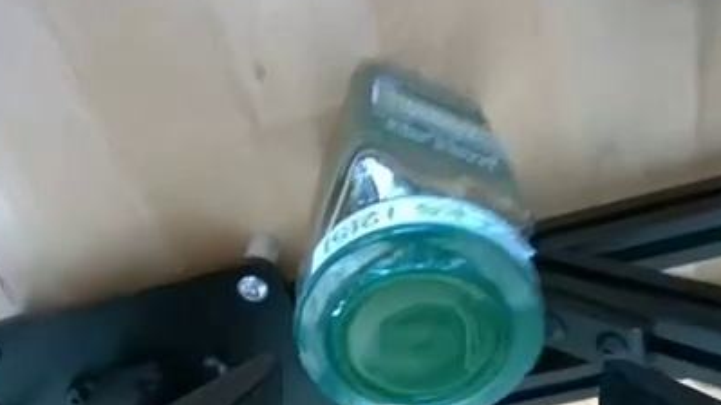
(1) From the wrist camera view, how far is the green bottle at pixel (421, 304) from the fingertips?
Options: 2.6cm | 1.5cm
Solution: 1.5cm
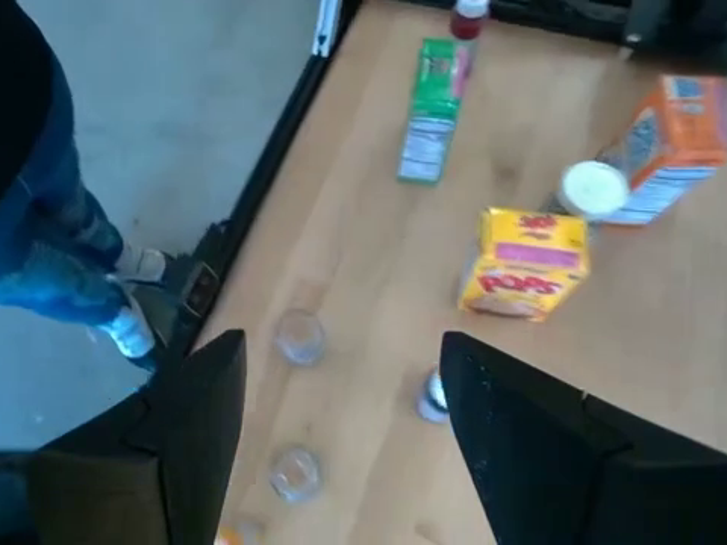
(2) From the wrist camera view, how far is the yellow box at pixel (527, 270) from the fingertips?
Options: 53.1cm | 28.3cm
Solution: 28.3cm
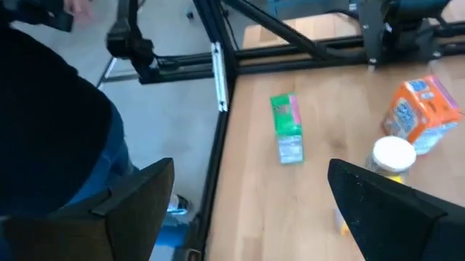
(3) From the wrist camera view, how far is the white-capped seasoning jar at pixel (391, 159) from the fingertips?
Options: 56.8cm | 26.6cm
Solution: 26.6cm
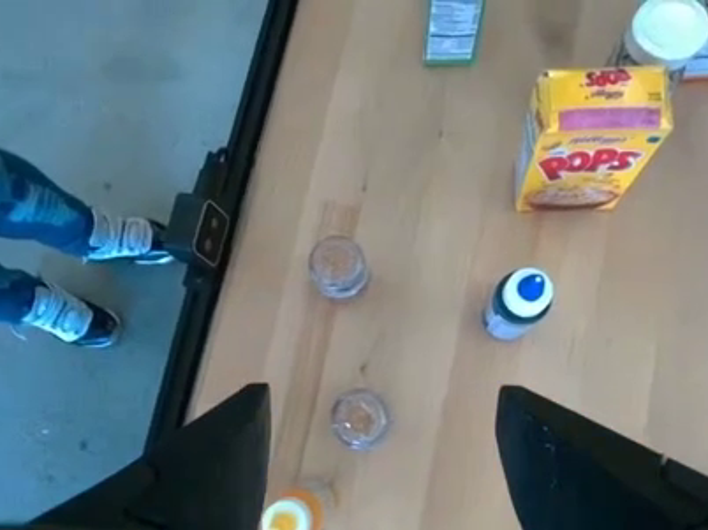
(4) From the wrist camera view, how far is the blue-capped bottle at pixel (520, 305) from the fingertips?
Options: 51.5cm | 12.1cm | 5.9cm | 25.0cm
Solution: 25.0cm
